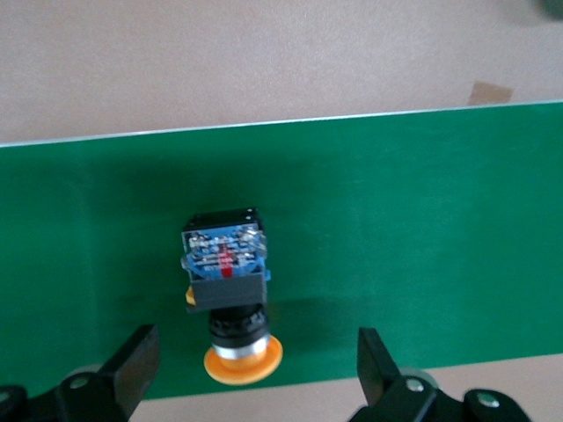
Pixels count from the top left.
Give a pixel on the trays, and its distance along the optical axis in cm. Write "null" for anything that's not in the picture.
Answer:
null
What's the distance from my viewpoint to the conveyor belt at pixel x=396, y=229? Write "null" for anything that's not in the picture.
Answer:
The conveyor belt at pixel x=396, y=229 sits about 17.9cm away.
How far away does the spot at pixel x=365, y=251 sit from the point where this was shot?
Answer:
Looks like 18.1cm.
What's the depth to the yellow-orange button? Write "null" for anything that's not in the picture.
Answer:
It's about 16.0cm away.
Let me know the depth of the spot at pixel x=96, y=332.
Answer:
Depth: 18.5cm.
